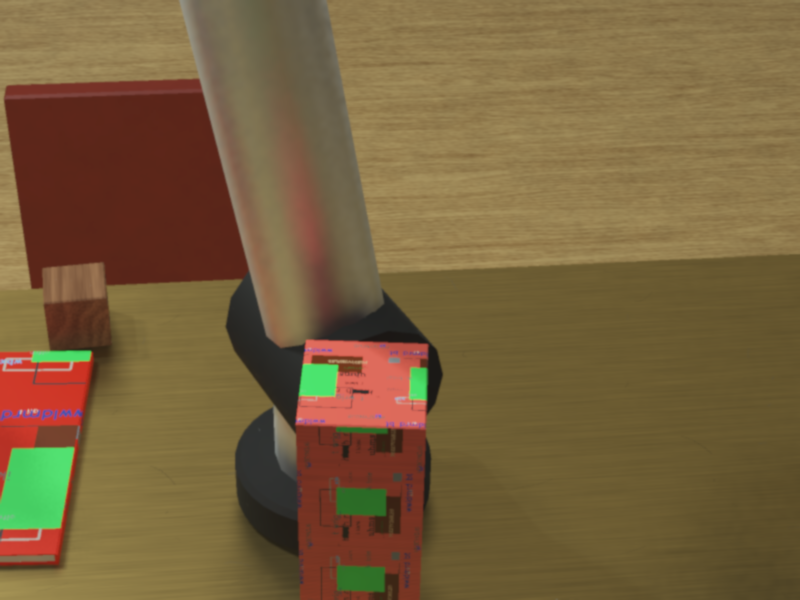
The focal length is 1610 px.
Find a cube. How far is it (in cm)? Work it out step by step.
Position in the image: (76, 306)
Endpoints: (72, 265), (80, 347)
Size in pixels = √((80 − 72)² + (347 − 265)²) = 82 px
Actual size ≈ 6.3 cm
Depth = focal length × actual size ÷ size in pixels = 1610 × 6.3 ÷ 82 = 123.7 cm
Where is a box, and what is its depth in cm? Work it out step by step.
Position in the image: (361, 469)
Endpoints: (297, 469), (423, 473)
Size in pixels = √((423 − 297)² + (473 − 469)²) = 126 px
Actual size ≈ 6.8 cm
Depth = focal length × actual size ÷ size in pixels = 1610 × 6.8 ÷ 126 = 86.9 cm
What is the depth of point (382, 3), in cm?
366.3
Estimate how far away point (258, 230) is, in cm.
92.5
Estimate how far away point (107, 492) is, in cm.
109.6
